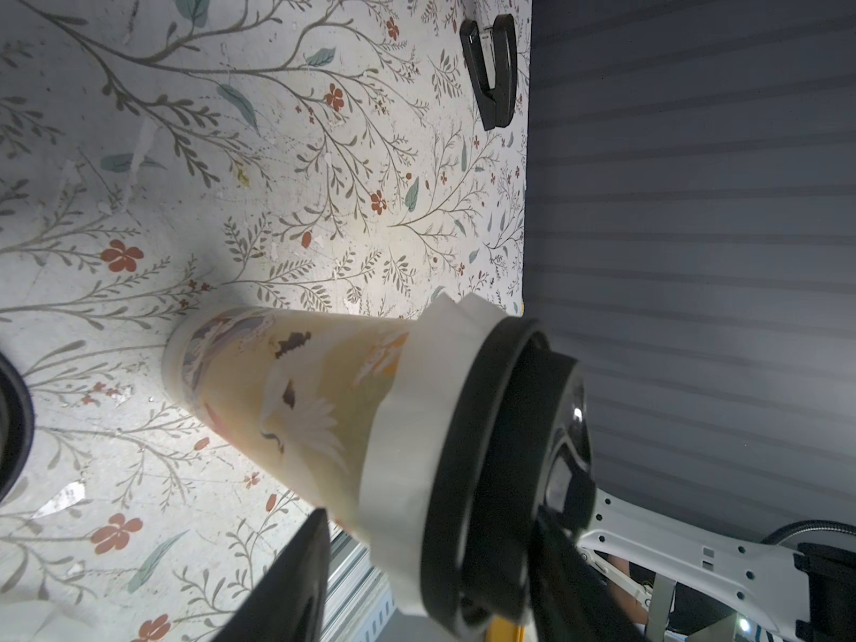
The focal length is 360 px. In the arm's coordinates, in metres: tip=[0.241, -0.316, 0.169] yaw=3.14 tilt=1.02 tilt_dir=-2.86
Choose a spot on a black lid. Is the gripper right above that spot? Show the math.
Black lid: at (514, 462)
Spot straight below the gripper: (422, 524)
Gap right in the image ~ 0.003 m
Gap up in the image ~ 0.024 m
Image right, in the arm's axes = (cos(yaw), sin(yaw)) = (cos(3.14), sin(3.14)) = (-1.000, 0.002)
Image up, in the arm's axes = (-sin(yaw), cos(yaw)) = (-0.002, -1.000)
Move = gap right * image right + gap up * image up = 0.003 * (-1.000, 0.002) + 0.024 * (-0.002, -1.000) = (-0.003, -0.024) m
Target = tip + move = (0.241, -0.316) + (-0.003, -0.024) = (0.238, -0.340) m
Distance to move = sqrt((-0.003)**2 + (-0.024)**2) = 0.024 m
Lined up (within 0.02 m)? 0.024 >= 0.02, so no
